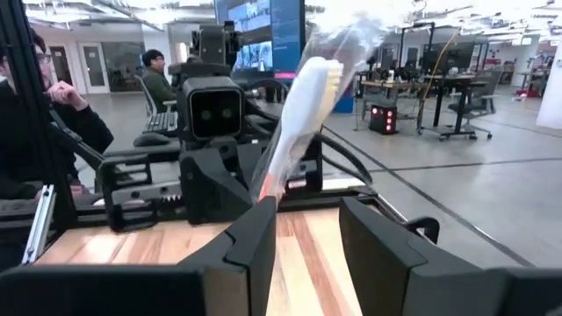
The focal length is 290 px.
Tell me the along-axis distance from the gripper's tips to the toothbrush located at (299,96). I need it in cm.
1.6 cm
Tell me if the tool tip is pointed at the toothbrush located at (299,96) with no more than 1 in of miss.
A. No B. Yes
A.
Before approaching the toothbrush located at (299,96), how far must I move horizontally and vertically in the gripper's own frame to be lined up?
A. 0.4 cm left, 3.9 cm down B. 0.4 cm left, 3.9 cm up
B.
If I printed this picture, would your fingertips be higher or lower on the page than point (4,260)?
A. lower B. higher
B.
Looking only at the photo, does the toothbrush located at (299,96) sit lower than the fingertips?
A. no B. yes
A.
